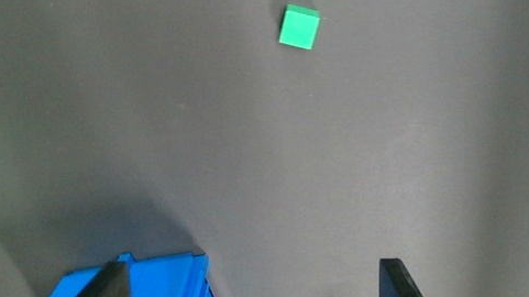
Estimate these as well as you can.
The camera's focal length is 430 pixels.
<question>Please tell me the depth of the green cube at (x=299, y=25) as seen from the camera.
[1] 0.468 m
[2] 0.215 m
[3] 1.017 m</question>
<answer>1</answer>
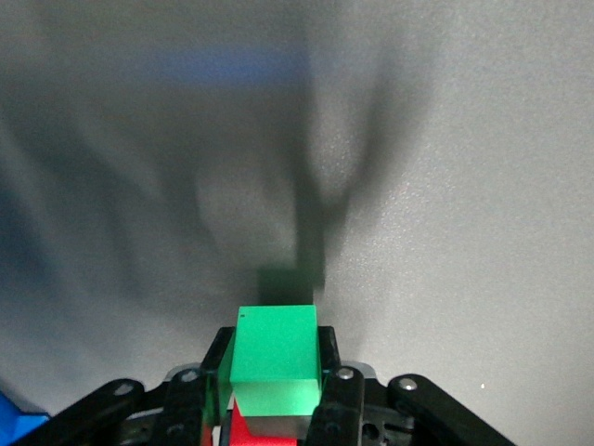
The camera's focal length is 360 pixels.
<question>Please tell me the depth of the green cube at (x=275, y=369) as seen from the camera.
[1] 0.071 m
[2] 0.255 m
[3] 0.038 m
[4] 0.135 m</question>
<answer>4</answer>
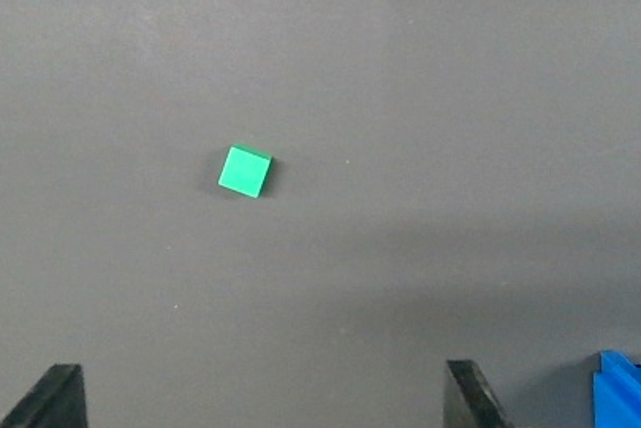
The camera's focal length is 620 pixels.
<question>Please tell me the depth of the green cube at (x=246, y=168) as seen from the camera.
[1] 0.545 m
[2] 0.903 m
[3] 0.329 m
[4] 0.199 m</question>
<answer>1</answer>
